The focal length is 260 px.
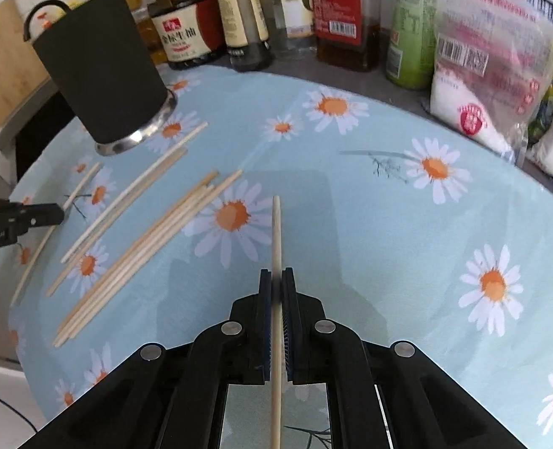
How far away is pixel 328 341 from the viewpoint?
74 millimetres

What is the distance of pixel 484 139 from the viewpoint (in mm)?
164

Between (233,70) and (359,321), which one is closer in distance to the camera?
(359,321)

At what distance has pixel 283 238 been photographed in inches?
6.43

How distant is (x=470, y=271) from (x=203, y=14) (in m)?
0.39

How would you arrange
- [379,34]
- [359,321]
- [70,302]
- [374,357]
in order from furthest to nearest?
[379,34] → [70,302] → [359,321] → [374,357]

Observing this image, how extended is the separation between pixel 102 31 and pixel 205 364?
0.855 feet

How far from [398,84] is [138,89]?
27.1 centimetres

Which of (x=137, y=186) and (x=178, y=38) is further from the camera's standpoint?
(x=178, y=38)

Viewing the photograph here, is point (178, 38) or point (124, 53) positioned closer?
point (124, 53)

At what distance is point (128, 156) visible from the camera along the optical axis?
231mm

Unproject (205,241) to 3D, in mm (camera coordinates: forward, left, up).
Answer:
(170, 47, -12)

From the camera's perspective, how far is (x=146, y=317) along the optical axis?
0.15 meters

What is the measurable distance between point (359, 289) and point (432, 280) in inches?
1.87

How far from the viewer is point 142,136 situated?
0.783 ft

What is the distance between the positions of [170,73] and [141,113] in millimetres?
139

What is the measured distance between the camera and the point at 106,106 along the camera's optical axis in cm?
19.7

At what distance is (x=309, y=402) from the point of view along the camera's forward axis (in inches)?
4.48

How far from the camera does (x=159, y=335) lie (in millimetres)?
141

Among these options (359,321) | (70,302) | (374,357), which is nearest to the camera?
(374,357)

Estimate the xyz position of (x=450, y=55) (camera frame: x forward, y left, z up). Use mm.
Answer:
(144, -146, 137)

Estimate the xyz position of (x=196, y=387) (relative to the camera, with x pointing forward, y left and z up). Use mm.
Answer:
(54, 20, -42)

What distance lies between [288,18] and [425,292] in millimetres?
292
